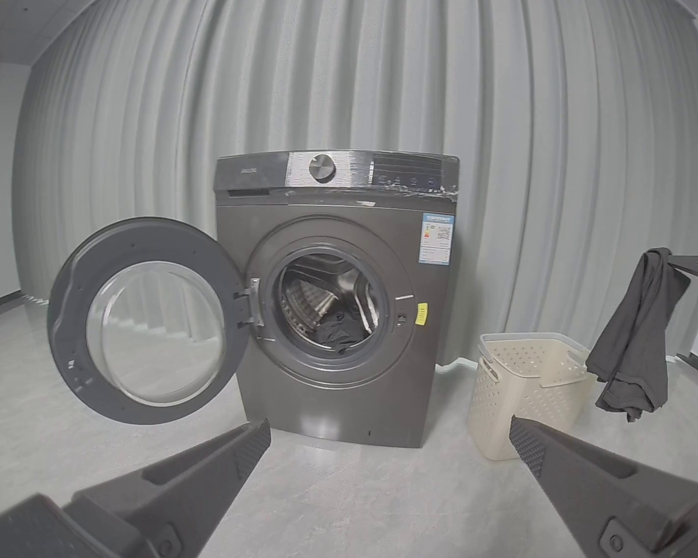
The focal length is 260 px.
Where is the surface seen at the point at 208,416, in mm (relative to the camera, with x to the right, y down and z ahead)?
(-533, 495, 815)

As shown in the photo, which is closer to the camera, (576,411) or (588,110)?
(576,411)

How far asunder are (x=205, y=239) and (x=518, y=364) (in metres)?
1.030

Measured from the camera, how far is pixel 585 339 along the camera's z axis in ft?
3.211

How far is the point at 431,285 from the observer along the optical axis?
556 mm

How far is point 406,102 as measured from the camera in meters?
0.953

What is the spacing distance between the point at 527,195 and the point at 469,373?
87.2cm

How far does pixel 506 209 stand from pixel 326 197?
2.769 ft

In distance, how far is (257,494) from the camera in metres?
0.540

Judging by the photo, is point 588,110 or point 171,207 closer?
point 588,110

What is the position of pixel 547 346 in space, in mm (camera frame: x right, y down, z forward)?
(721, 244, 743)

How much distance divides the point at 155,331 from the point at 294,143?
136.4 centimetres

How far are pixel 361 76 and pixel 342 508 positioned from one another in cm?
154.9

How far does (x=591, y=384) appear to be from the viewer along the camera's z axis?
1.721 ft

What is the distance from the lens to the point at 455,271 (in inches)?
40.87

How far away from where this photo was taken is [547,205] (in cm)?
90.8

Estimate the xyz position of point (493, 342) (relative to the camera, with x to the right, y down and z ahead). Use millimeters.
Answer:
(476, 210, 747)

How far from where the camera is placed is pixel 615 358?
0.280 metres

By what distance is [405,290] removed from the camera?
22.66 inches

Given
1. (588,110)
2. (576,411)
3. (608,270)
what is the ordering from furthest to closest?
(608,270), (588,110), (576,411)

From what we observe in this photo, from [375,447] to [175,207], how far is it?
140.1 cm

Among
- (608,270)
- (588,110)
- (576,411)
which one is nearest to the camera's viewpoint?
(576,411)
